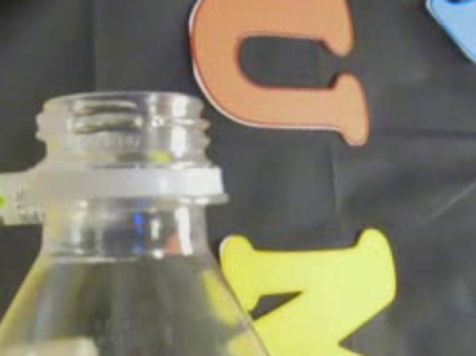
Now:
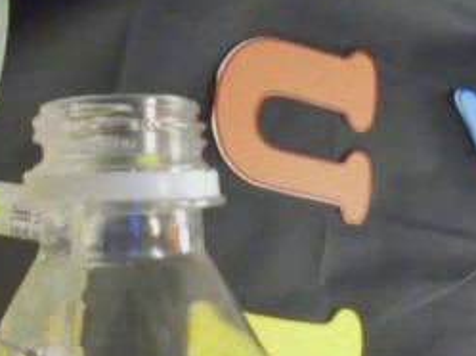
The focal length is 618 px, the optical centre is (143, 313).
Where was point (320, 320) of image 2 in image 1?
[346, 245]
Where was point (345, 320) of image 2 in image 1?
[371, 241]
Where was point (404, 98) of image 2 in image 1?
[377, 16]
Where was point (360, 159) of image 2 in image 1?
[348, 82]
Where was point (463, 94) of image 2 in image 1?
[434, 2]
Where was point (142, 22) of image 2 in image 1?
out of view
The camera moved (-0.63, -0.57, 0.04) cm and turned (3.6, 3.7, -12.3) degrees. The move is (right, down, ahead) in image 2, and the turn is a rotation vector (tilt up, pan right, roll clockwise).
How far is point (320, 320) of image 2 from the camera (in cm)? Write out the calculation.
Match in image 1: (346, 245)
Lens distortion: too large to triangulate
Depth by eye ≈ 89.4 cm
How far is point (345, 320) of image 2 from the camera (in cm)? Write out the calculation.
Match in image 1: (371, 241)
Lens distortion: too large to triangulate
Depth by eye ≈ 90.1 cm
